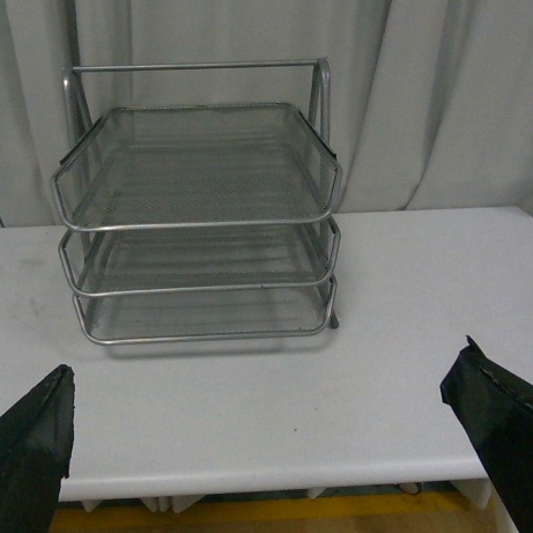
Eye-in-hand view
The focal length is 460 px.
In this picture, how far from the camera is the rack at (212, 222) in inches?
15.9 inches.

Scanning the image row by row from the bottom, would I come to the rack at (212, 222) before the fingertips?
No.

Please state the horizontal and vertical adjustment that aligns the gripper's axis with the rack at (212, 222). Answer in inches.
Left 0.2 inches; down 4.0 inches.

